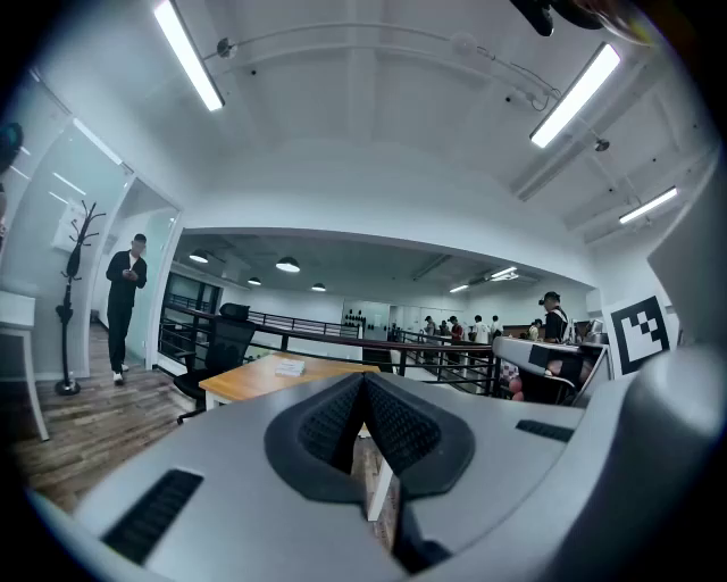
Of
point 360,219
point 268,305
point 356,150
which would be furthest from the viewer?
point 268,305

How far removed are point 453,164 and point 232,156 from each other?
4378mm

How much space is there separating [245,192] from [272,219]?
90.3 cm

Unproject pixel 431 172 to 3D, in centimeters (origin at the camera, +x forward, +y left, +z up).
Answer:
(248.2, -110.8, 200.0)

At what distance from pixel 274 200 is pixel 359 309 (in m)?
5.520

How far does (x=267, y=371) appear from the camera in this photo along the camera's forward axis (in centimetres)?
108.8

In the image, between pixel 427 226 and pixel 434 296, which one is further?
pixel 434 296

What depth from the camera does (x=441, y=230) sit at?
2246 millimetres

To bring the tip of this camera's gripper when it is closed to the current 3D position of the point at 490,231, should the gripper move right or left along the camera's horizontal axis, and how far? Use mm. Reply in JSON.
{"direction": "right", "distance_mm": 1956}

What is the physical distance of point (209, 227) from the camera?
84.47 inches

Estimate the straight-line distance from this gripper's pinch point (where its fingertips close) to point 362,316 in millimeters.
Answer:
7122

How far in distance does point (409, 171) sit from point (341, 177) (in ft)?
3.683

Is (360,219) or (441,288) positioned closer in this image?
(360,219)

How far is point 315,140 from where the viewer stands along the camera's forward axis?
253.6 centimetres

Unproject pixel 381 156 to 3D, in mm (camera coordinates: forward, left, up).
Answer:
(2512, -265, 2298)

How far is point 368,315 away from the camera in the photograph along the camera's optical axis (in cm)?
719.0

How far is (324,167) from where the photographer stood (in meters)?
2.419

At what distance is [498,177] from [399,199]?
2319 mm

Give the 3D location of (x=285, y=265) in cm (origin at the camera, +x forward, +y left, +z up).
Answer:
(398.2, 196.0, 60.8)

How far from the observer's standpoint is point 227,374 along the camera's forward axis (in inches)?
33.33

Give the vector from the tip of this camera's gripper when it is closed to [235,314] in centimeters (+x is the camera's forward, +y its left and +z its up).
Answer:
(158.9, 150.1, -22.5)

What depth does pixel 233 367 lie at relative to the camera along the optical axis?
1.536m

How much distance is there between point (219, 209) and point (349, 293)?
5.386m

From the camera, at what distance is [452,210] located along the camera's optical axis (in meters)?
2.334

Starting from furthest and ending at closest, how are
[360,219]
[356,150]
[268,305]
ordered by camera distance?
[268,305], [356,150], [360,219]

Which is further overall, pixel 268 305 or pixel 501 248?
pixel 268 305

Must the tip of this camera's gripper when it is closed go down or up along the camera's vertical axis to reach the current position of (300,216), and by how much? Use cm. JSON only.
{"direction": "up", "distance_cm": 107.9}
